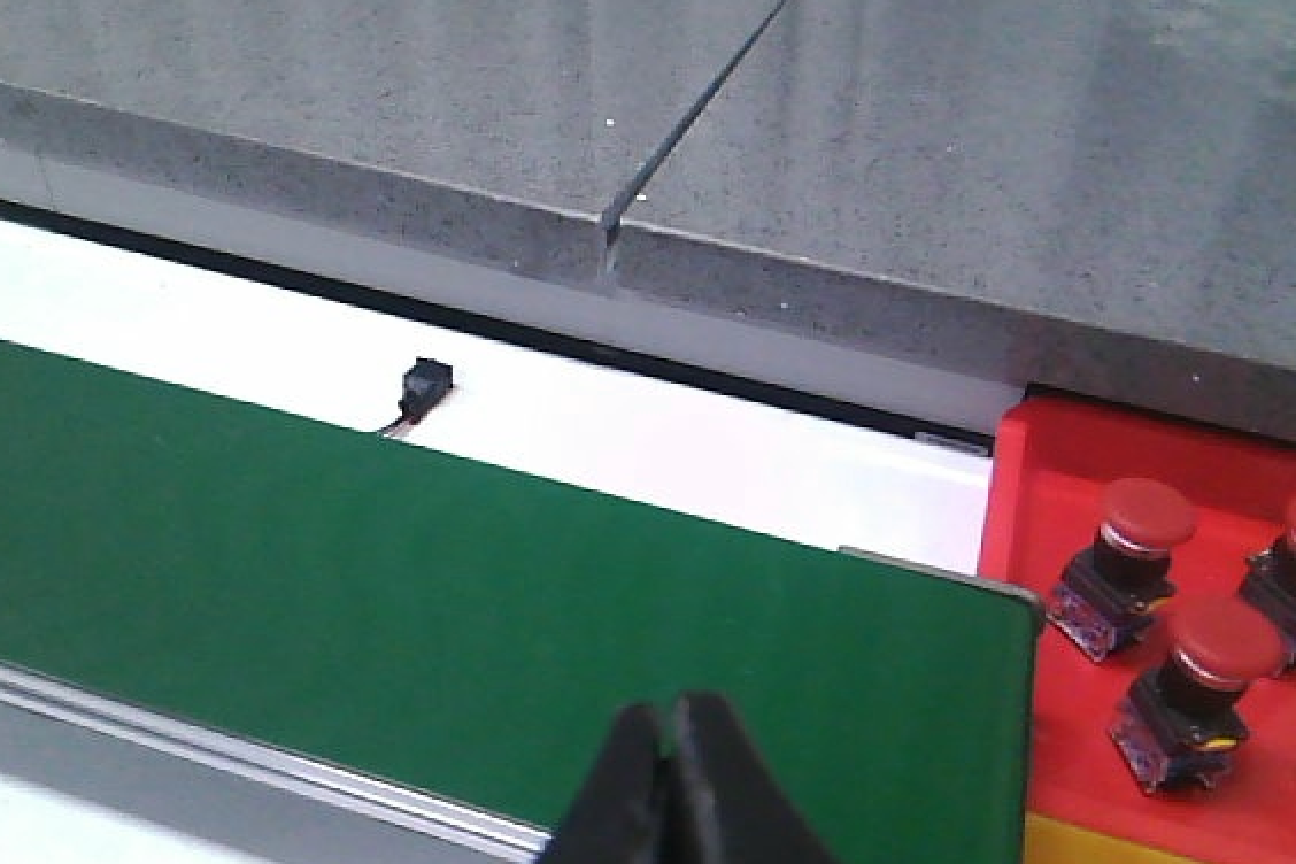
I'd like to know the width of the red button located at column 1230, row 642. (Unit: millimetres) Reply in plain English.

The red button located at column 1230, row 642 has a width of 37 millimetres.

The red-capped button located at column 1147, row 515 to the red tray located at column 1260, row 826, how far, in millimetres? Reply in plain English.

A string stretched from the red-capped button located at column 1147, row 515 to the red tray located at column 1260, row 826 would measure 123 millimetres.

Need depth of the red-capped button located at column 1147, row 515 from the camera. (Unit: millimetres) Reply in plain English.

From the viewpoint of this photo, the red-capped button located at column 1147, row 515 is 451 millimetres away.

